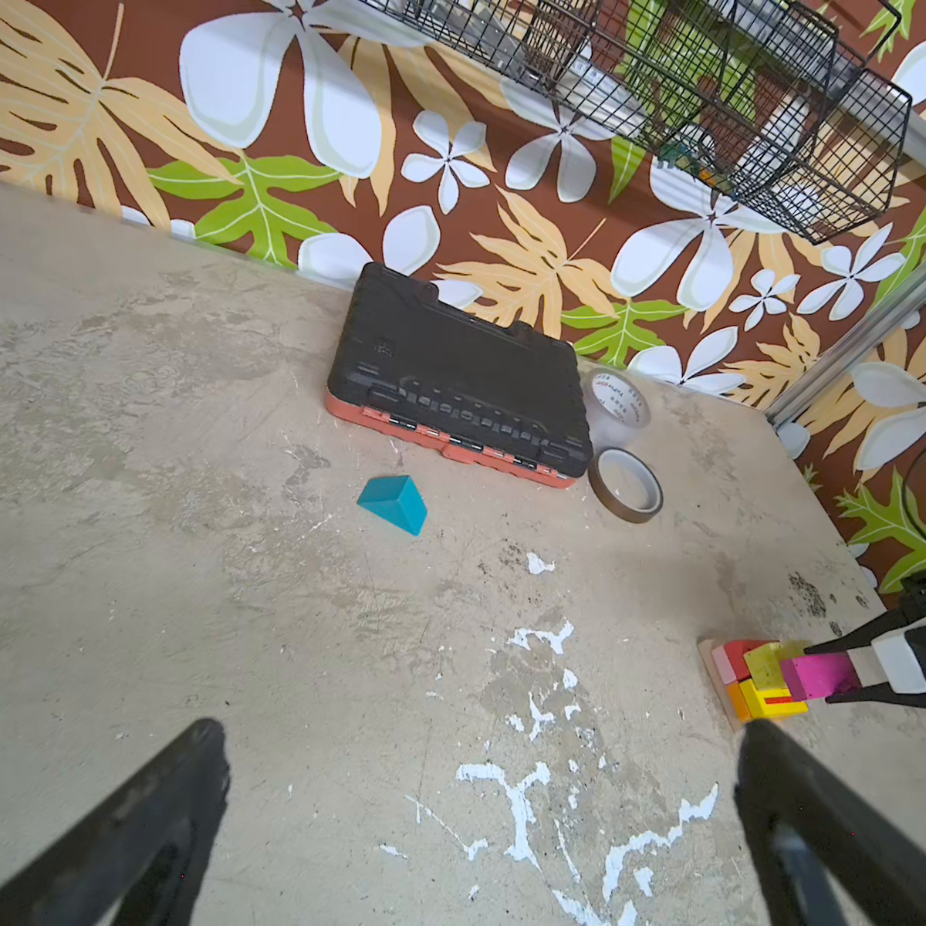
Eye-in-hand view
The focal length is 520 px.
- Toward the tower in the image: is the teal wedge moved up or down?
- Down.
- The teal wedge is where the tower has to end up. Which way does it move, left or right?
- Left.
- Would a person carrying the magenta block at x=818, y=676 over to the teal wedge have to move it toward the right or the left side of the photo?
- Left.
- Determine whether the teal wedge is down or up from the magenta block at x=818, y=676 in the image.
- Up.
